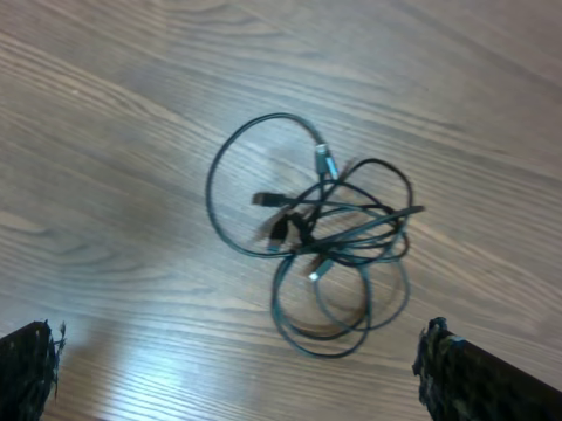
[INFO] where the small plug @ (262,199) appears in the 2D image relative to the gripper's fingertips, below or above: above
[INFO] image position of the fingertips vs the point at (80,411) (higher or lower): higher
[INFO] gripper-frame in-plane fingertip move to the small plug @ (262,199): right: 2.2 cm and down: 10.0 cm
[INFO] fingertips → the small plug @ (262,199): 32.7 cm
